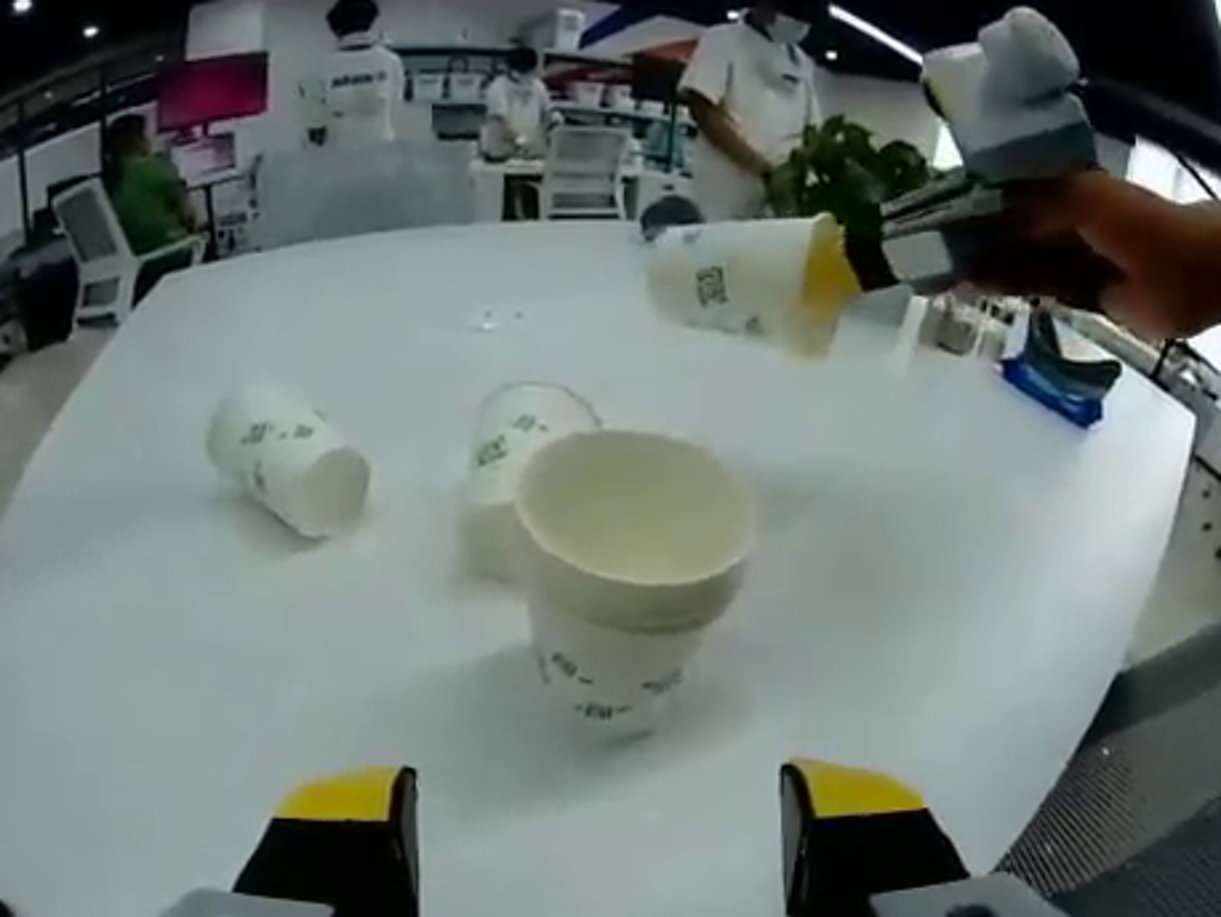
[request] Would a gripper moving from the white paper cup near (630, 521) to the green plant need to go rightward in the frame?
[reply] Yes
[request] Using a heat-style depth colormap where near is light and far is dark, would the green plant or the white paper cup be the darker patch? Answer the green plant or the white paper cup.
[reply] The green plant
[request] Suppose the frame were flipped horizontally; would the green plant then be leftward of the white paper cup?
[reply] Yes
[request] Which of the white paper cup or the green plant sits with a smaller gap to the image's lower border?
[reply] The white paper cup
